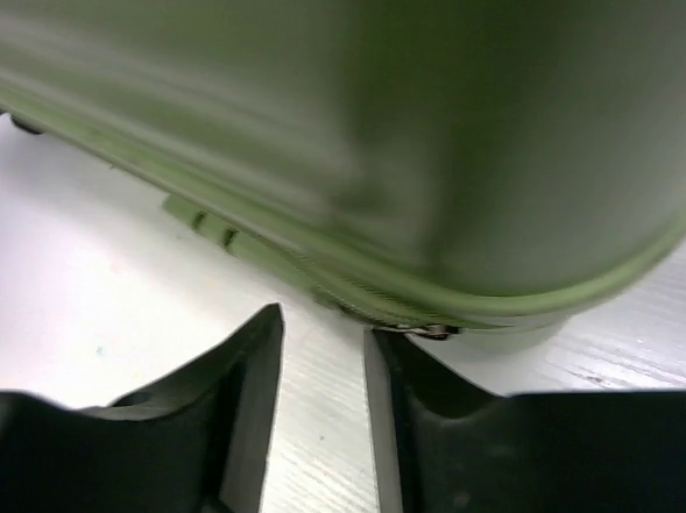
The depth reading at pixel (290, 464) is 9.0 inches.
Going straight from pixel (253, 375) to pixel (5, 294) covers 12.7 inches.
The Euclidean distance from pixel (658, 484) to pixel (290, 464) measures 8.7 inches.
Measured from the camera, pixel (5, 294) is 13.1 inches away.
